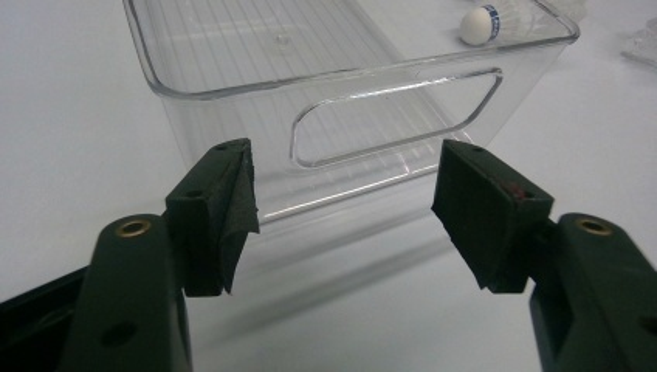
Point to the tray.
<347, 78>

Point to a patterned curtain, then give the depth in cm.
I don't see the patterned curtain anywhere in the frame.

Tell me the distance from the viewpoint to the surface at <202, 352>.
11.7 cm

